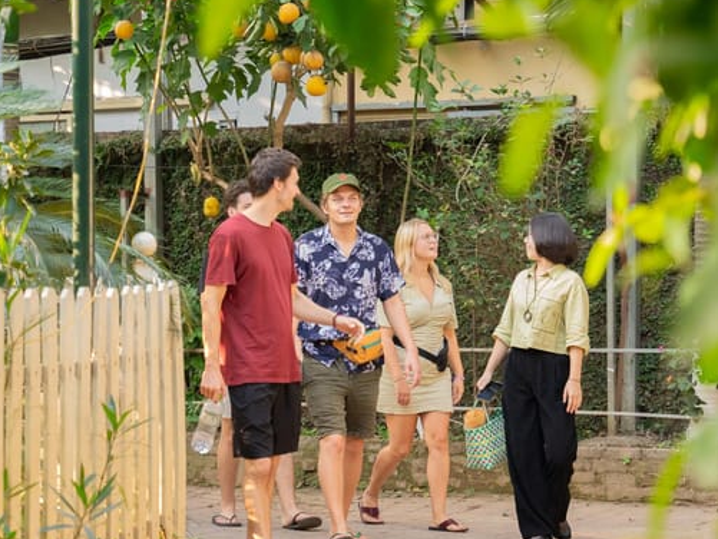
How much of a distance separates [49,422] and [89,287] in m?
0.86

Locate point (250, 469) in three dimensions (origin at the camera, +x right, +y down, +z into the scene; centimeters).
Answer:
(-50, 92, 778)

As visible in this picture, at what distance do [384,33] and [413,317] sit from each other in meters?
9.12

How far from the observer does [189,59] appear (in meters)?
12.5

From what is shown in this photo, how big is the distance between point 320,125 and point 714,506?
4531 mm

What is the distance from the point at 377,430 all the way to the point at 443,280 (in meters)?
2.59

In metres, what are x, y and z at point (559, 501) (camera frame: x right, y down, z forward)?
(1.15, 1.33, 9.69)

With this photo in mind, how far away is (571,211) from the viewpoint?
12.5 meters

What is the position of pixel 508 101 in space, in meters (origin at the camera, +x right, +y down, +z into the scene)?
(1.16, -1.31, 13.02)

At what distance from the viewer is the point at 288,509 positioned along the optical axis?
9.11m

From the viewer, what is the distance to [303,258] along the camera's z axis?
9.34 meters

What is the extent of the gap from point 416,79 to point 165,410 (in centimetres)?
418

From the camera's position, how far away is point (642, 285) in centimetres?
1198

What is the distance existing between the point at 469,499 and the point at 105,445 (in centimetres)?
535

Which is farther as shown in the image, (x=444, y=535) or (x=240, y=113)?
(x=240, y=113)

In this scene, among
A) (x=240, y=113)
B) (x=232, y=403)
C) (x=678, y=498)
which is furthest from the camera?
(x=240, y=113)

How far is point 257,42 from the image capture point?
38.9 feet

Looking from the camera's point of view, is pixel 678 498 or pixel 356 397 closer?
pixel 356 397

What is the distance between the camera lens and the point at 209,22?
977 mm

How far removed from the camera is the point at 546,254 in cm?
966

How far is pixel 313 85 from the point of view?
1149cm

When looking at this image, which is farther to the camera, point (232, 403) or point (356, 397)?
point (356, 397)

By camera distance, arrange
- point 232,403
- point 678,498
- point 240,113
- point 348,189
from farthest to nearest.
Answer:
1. point 240,113
2. point 678,498
3. point 348,189
4. point 232,403
